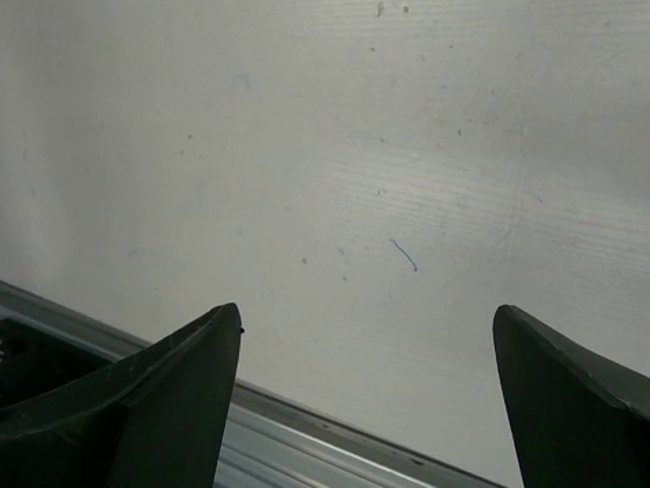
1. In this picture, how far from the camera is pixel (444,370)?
31.9 cm
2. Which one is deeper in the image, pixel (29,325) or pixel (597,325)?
pixel (29,325)
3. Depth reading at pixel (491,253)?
28.2 cm
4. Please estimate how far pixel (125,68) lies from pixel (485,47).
27.3 cm
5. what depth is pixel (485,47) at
25.5 cm
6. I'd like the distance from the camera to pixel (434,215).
29.5 cm
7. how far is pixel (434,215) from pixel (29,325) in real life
49.0 cm
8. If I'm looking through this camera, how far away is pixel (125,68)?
40.9 cm
